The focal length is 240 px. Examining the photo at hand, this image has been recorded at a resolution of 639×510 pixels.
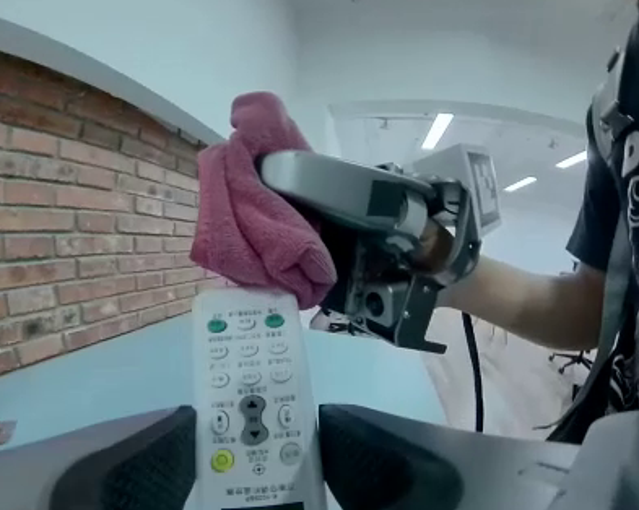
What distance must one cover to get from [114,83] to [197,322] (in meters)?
0.695

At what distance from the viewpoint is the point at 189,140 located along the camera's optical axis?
0.812 m

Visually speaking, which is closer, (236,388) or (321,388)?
(236,388)

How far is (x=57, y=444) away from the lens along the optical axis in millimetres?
27

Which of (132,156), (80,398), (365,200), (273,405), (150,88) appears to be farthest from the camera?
(132,156)

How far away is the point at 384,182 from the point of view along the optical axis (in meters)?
0.132

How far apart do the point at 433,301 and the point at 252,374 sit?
0.435 feet

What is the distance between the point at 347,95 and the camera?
1.736 m

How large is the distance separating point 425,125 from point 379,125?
0.621 m

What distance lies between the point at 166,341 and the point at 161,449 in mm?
635

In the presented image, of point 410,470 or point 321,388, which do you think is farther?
point 321,388

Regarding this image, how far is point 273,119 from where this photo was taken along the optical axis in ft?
0.405

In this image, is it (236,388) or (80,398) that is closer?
(236,388)

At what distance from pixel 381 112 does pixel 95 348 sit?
2.257 meters

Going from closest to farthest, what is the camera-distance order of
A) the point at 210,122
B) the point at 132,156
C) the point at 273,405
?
the point at 273,405, the point at 132,156, the point at 210,122

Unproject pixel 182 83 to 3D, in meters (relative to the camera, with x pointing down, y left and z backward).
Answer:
(-0.530, 0.369, -0.584)

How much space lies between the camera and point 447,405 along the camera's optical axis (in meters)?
1.742

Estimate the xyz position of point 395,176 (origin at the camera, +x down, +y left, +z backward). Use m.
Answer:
(-0.043, -0.042, -0.136)

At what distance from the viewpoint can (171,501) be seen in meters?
0.044

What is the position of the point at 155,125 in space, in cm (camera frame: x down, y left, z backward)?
(-44.4, 50.3, -64.0)

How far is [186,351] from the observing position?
50.7 cm

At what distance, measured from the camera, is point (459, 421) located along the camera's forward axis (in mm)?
1516

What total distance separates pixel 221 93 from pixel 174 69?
25.7cm
